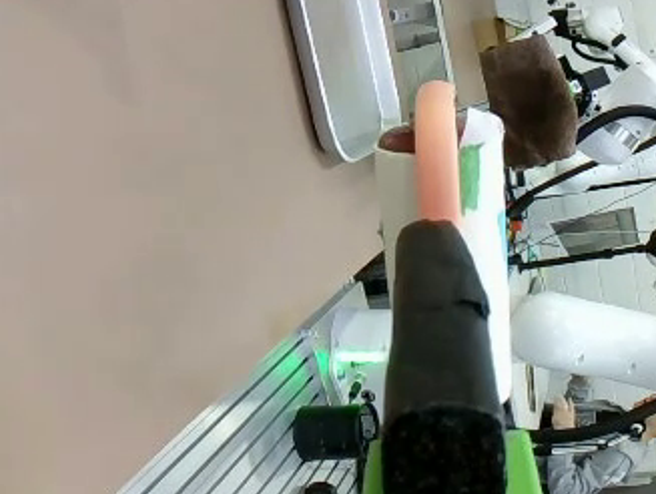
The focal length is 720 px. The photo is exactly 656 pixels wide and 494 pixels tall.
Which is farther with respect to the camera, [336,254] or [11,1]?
[336,254]

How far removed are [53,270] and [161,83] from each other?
7.94 inches

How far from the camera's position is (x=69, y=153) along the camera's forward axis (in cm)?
46.8

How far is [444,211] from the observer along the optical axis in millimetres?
184

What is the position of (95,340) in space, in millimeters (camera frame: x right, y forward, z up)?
(-157, 468, -60)

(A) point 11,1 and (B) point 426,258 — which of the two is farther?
(A) point 11,1

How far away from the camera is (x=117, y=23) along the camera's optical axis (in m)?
0.527

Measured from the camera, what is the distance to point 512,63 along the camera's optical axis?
801 millimetres

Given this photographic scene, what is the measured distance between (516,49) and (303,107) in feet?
0.836

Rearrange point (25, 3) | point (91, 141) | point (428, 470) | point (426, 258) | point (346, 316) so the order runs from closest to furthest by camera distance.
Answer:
point (428, 470) → point (426, 258) → point (25, 3) → point (91, 141) → point (346, 316)

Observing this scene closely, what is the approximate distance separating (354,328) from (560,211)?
202.2cm

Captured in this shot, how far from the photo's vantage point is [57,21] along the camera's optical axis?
46.4 centimetres

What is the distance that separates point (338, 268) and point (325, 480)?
32.7cm

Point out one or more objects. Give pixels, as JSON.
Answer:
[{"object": "white bottle", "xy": [478, 199]}]

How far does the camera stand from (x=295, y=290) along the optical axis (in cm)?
74.9

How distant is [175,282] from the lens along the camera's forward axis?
1.841 ft

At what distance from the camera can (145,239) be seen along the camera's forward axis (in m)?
0.533

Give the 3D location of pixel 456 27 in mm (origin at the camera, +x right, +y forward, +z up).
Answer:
(385, 2183, 695)
